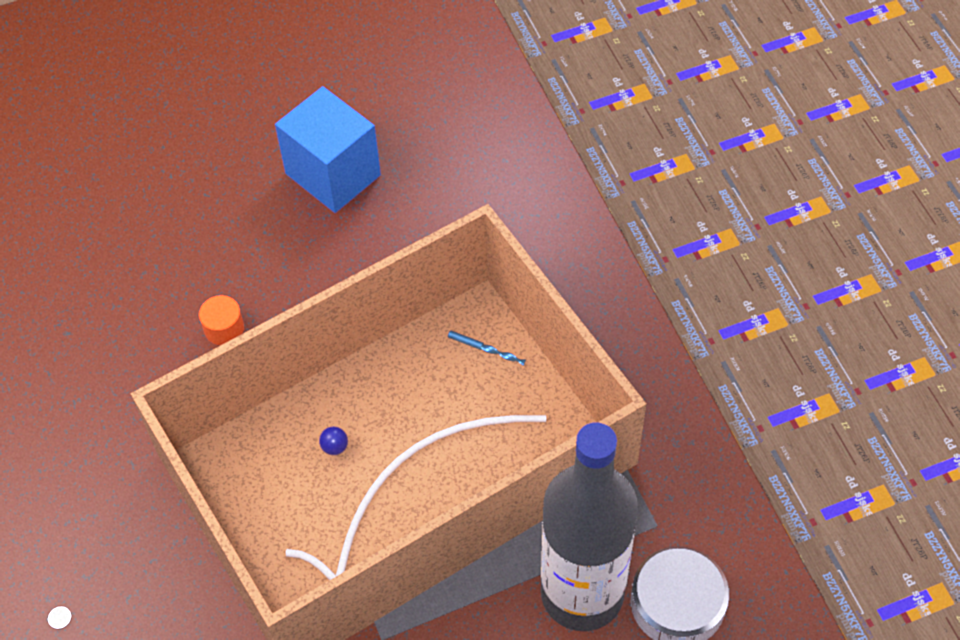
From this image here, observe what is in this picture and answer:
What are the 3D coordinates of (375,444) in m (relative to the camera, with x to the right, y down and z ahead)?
(-0.100, 0.119, 1.488)

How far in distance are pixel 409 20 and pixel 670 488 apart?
0.646 metres

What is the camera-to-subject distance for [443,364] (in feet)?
5.026

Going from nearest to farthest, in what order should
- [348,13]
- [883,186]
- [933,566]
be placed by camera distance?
[348,13] → [933,566] → [883,186]

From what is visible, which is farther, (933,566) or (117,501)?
(933,566)

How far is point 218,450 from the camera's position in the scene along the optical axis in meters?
1.488

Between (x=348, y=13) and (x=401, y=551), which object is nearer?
(x=401, y=551)

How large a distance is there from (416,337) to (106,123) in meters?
0.446

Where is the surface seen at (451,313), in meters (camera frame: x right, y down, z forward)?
(-0.029, -0.007, 1.563)

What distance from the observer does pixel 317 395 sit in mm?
1517

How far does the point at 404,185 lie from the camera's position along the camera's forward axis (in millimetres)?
1651

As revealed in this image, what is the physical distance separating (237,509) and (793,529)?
960 millimetres

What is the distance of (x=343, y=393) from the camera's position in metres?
1.517

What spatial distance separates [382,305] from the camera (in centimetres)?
150.3

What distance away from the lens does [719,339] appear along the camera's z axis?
230.3 cm

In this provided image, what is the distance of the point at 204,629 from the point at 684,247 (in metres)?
1.207

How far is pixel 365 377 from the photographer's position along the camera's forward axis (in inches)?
60.09
